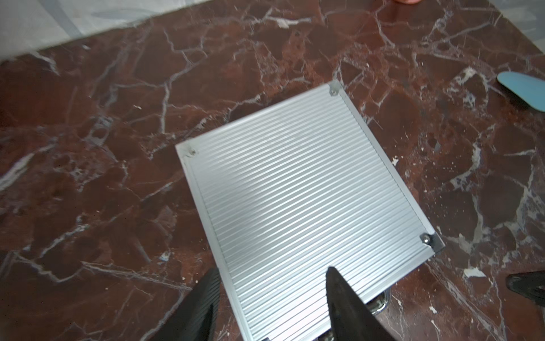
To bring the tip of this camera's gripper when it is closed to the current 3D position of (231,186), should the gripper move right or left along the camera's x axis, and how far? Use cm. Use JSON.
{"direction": "left", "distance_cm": 5.0}

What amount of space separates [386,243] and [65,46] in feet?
1.790

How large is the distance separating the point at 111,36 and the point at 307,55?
328mm

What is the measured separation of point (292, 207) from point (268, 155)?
0.070 metres

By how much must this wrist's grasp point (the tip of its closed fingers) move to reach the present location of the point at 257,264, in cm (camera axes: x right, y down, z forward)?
(-1.6, 5.1, 12.3)

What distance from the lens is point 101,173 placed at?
0.250 meters

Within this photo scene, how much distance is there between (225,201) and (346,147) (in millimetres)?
178

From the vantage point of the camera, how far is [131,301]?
0.692 feet

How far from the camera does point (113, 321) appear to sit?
205mm

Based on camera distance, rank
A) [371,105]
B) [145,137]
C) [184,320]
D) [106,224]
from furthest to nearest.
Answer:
[371,105] → [145,137] → [106,224] → [184,320]

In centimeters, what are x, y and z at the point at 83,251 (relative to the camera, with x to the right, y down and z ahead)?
(-22.0, 8.9, 22.2)

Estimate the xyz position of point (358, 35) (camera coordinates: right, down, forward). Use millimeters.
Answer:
(160, -231, 352)

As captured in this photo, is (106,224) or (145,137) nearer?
(106,224)

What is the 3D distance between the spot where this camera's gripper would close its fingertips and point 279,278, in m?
0.136

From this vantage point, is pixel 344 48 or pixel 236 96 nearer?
pixel 236 96

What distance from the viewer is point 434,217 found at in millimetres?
261

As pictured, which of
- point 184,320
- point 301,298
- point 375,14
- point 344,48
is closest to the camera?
point 184,320

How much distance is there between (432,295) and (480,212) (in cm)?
13.6

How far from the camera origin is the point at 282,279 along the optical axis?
21.5 centimetres

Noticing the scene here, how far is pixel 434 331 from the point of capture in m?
0.221

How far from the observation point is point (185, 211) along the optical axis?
242mm

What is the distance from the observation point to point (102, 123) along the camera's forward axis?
0.886ft

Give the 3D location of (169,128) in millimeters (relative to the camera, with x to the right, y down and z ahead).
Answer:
(-145, -55, 274)

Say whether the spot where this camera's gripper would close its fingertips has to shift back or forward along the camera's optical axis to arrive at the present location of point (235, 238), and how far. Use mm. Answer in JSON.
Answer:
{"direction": "forward", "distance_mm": 129}

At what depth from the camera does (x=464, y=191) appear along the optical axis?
27.5cm

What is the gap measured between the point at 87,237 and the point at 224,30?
351 millimetres
